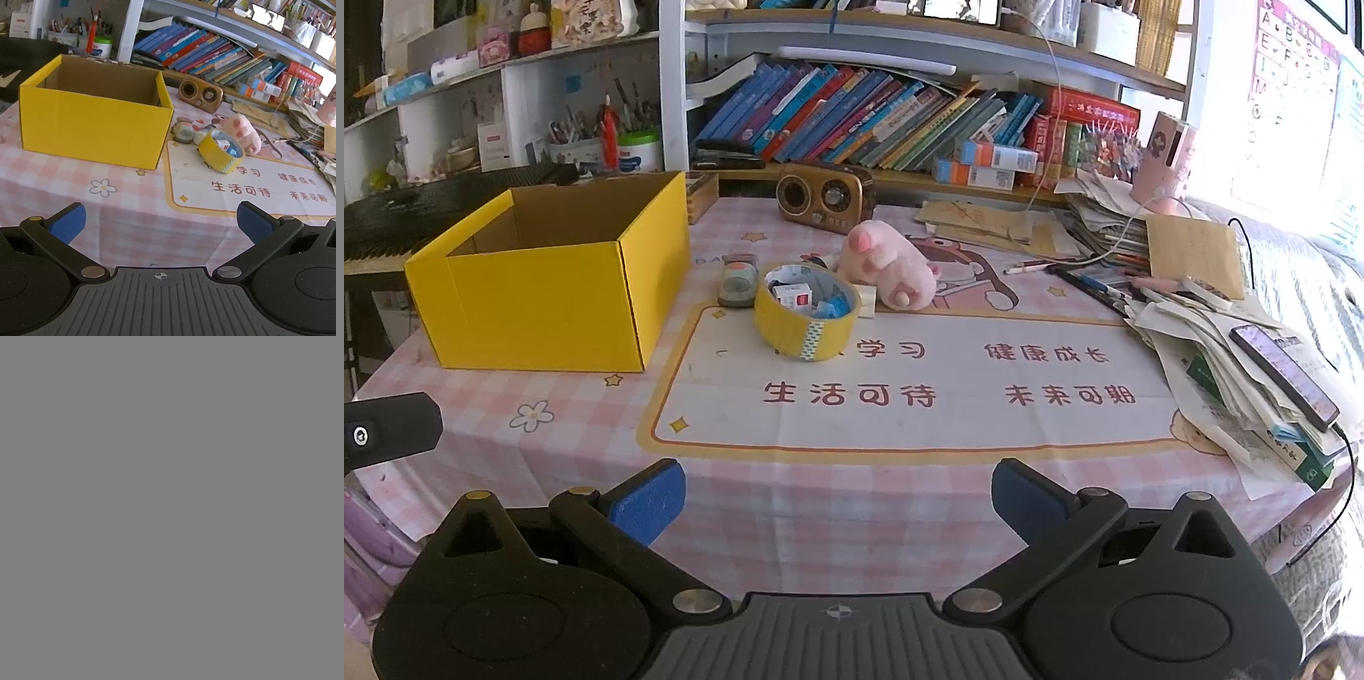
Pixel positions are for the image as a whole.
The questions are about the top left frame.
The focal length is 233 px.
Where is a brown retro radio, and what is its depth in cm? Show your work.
Location: (201, 93)
Edges: (179, 84), (221, 102)
Span in the image = sqrt((221 - 179)^2 + (102 - 84)^2) = 46 px
Actual span ≈ 14.1 cm
Depth = focal length * actual span / span in the image = 233 * 14.1 / 46 = 71.4 cm
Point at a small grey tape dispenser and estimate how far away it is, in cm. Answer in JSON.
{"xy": [183, 130], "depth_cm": 49.3}
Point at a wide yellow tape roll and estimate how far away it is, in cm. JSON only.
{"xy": [221, 154], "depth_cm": 43.1}
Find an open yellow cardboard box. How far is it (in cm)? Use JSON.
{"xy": [96, 122], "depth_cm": 33.9}
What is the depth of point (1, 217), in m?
0.345
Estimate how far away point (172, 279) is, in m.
0.057
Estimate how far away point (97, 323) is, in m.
0.040
